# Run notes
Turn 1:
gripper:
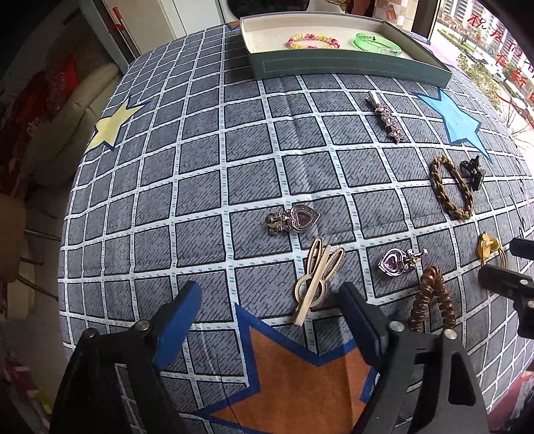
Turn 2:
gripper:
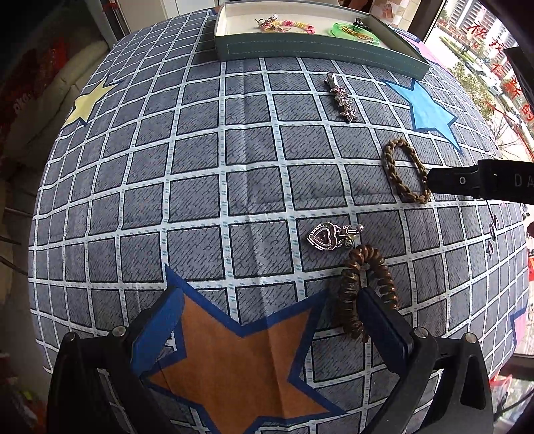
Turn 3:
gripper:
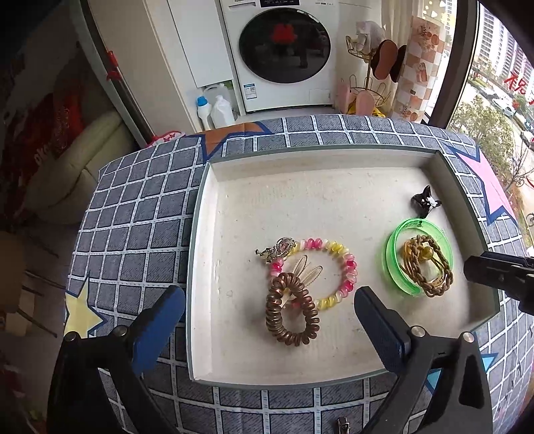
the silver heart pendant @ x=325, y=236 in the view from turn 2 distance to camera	12.6 cm
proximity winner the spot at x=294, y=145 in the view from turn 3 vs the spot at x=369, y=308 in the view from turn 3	the spot at x=369, y=308 in the view from turn 3
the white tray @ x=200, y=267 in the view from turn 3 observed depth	16.9 cm
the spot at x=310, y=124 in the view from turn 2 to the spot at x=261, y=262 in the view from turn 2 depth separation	2.5 cm
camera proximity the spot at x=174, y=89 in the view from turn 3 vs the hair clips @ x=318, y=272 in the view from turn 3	the hair clips @ x=318, y=272 in the view from turn 3
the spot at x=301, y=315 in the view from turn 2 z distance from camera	11.8 cm
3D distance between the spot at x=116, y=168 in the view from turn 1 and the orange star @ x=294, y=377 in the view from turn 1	25.1 cm
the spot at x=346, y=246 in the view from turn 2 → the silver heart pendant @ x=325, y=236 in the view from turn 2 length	1.6 cm
